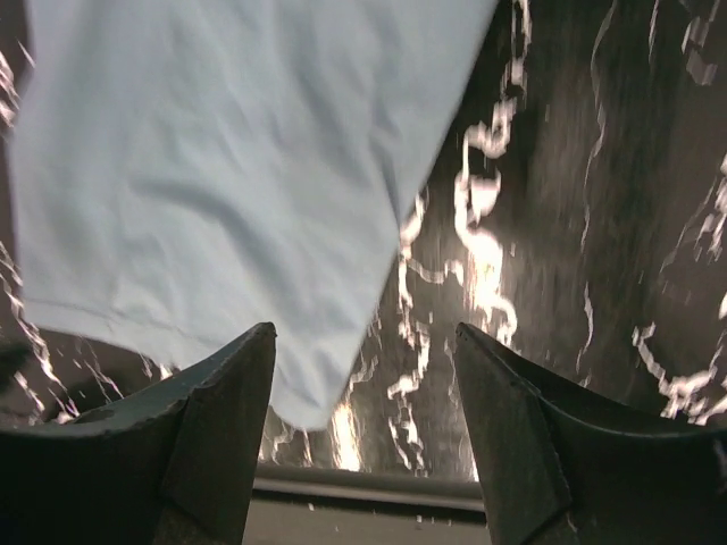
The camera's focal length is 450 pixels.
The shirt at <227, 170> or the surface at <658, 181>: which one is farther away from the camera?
shirt at <227, 170>
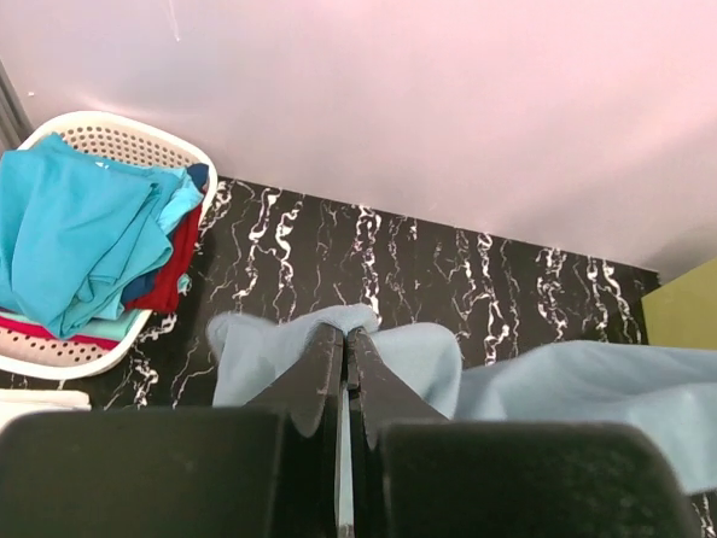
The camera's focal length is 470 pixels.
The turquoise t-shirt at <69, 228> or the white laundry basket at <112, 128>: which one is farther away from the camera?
white laundry basket
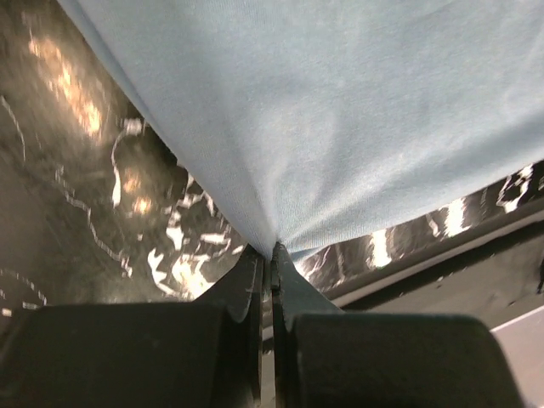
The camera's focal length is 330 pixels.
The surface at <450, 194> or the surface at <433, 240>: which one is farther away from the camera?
surface at <433, 240>
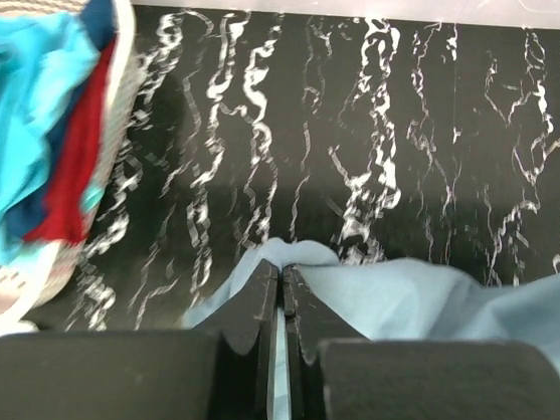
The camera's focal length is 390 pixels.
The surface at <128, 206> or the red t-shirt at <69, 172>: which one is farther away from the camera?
surface at <128, 206>
